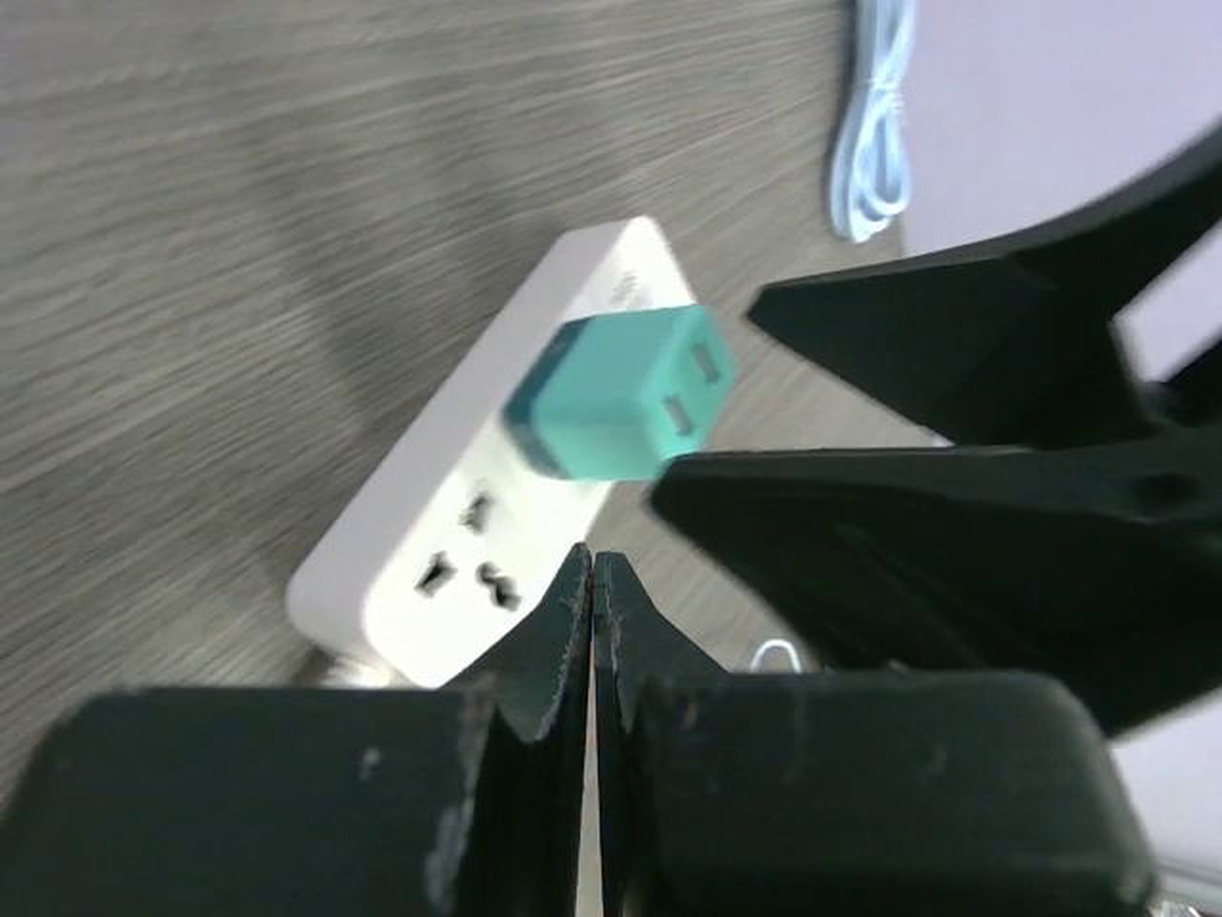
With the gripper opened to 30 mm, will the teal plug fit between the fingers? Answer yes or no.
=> No.
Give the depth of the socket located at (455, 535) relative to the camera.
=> Looks like 178 mm.
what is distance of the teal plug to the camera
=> 168 mm, roughly.
